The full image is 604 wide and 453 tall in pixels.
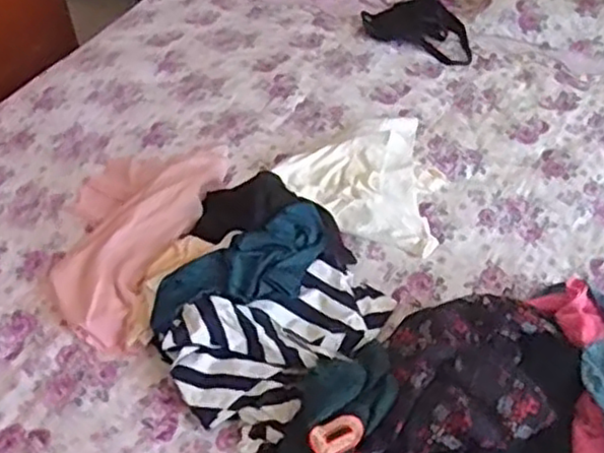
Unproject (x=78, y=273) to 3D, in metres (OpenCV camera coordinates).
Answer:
(-0.370, 0.078, 1.189)

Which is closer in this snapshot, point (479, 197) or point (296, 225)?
point (296, 225)

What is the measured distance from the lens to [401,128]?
4.893 ft

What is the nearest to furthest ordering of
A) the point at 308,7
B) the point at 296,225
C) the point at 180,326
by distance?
the point at 180,326, the point at 296,225, the point at 308,7

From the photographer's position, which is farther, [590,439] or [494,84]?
[494,84]

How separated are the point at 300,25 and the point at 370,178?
687mm

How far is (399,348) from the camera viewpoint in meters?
1.04

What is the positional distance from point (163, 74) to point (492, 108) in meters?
0.77

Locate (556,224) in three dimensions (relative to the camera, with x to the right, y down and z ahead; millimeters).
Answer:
(456, -3, 1294)

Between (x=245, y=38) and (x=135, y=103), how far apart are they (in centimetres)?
36.3

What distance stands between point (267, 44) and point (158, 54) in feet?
0.90

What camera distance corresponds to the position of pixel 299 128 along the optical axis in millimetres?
1516

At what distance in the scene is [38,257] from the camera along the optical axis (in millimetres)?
1256

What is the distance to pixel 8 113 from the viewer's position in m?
1.62

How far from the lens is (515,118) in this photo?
1518 mm

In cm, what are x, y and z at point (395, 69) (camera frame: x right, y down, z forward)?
(21.7, -36.4, 165.8)

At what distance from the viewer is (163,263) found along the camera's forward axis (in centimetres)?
112.9

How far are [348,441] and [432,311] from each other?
0.25 m

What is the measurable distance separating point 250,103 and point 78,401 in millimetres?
788

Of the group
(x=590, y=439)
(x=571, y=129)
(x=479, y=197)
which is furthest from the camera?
(x=571, y=129)

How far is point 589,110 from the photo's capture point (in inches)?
59.87

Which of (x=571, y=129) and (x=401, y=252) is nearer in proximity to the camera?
(x=401, y=252)

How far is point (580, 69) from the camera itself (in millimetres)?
1647
